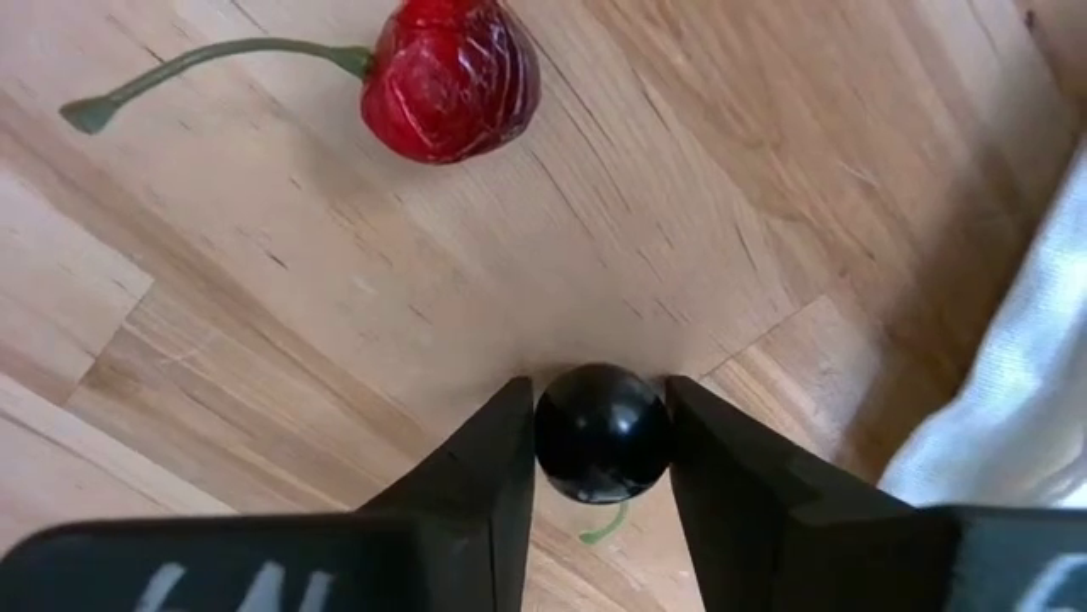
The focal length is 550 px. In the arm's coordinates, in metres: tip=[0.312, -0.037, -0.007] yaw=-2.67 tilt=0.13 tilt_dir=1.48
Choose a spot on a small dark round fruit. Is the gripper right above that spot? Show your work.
Small dark round fruit: pixel (602, 413)
Going straight down, the gripper lands at: (608, 400)
Gap right in the picture ≈ -0.002 m
Gap up in the picture ≈ 0.008 m (measured in the arm's xy plane; from this camera angle, the point appears below the landing spot)
Picture right, in the arm's axes = (cos(yaw), sin(yaw)) = (cos(-2.67), sin(-2.67)) = (-0.891, -0.454)
Picture up, in the arm's axes = (-sin(yaw), cos(yaw)) = (0.454, -0.891)
Move = gap right × picture right + gap up × picture up = -0.002 × (-0.891, -0.454) + 0.008 × (0.454, -0.891) = (0.005, -0.006) m
New position = tip + move = (0.312, -0.037) + (0.005, -0.006) = (0.317, -0.043) m
Distance to move = √(0.005² + (-0.006)²) = 0.008 m
Lined up (within 0.02 m)? 0.008 < 0.02, so yes
